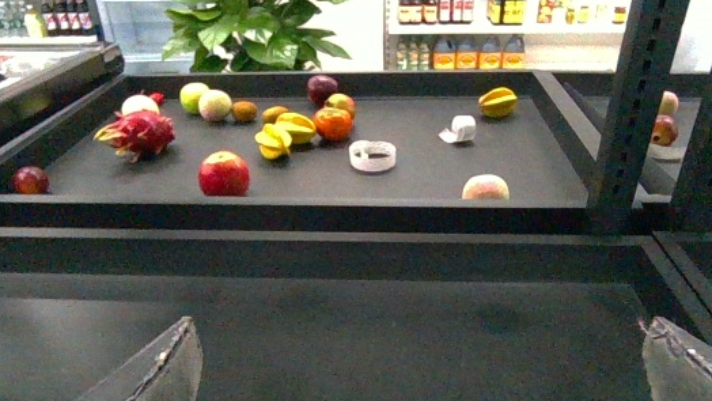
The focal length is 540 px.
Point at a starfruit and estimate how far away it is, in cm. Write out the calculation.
Location: (496, 103)
Edge pixels: (481, 108), (516, 97)
Size in the image = sqrt((516 - 481)^2 + (108 - 97)^2) = 37 px
Actual size: about 9.0 cm
Distance = focal length * actual size / size in the image = 540 * 9.0 / 37 = 131.4 cm
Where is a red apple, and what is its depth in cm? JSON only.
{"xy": [29, 181], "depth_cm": 102.2}
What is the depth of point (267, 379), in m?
0.659
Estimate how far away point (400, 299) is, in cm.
77.8
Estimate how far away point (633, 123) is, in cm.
71.3
